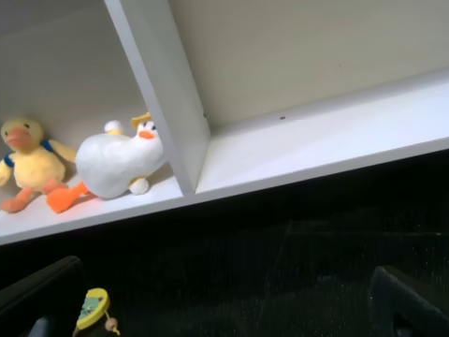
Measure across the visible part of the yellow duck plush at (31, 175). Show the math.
Physical size ~ 11.0 cm
Edges: (26, 204), (41, 127)
Size in the image = sqrt((41 - 26)**2 + (204 - 127)**2) = 78 px
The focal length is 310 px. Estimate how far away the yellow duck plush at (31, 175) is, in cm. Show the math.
Distance = focal length * physical size / size in the image = 310 * 11.0 / 78 = 43.7 cm
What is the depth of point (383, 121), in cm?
34.9
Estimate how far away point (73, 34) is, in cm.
39.6
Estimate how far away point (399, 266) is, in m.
0.28
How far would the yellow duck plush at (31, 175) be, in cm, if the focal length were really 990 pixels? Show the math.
Distance = focal length * physical size / size in the image = 990 * 11.0 / 78 = 139.6 cm
